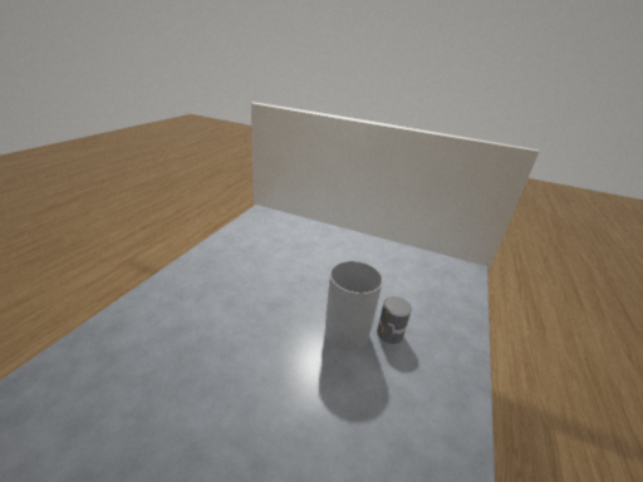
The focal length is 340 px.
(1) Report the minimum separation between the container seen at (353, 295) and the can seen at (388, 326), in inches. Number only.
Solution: 0.7
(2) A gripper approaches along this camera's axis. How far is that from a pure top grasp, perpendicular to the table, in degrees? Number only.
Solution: 59
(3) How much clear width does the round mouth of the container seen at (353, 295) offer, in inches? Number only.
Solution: 4.9
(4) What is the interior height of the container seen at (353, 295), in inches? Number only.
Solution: 7.6
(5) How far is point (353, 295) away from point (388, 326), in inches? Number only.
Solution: 6.8
